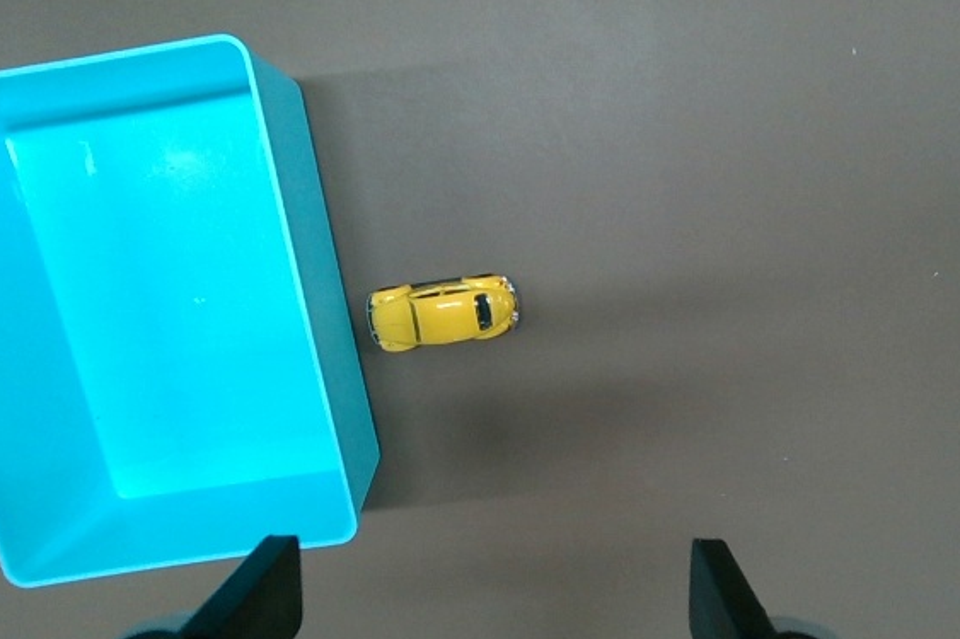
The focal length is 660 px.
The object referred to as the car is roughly 10.9 centimeters long.
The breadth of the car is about 4.6 centimeters.
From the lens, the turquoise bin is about 52.0 centimeters away.
